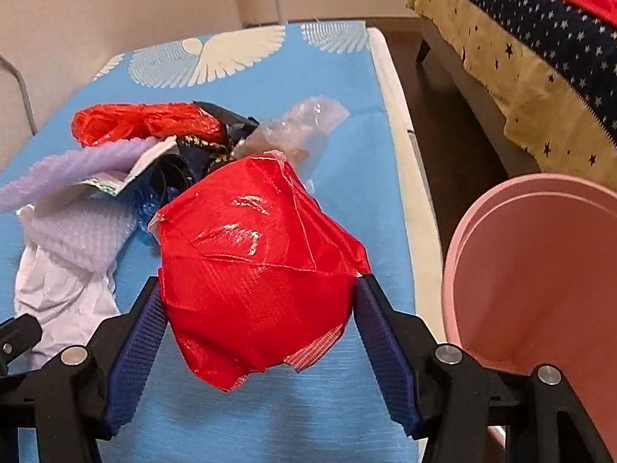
<question>What's the minimum gripper opening that fits around the red plastic wad at pixel x=253, y=269? Use a full sentence.</question>
<answer>The span of the red plastic wad at pixel x=253, y=269 from edge to edge is 2.5 inches.</answer>
<question>Work out how far the red plastic wad at pixel x=253, y=269 is from the camera's viewpoint. Use a full sentence.</question>
<answer>Seen from the camera, the red plastic wad at pixel x=253, y=269 lies at a depth of 4.3 inches.</answer>
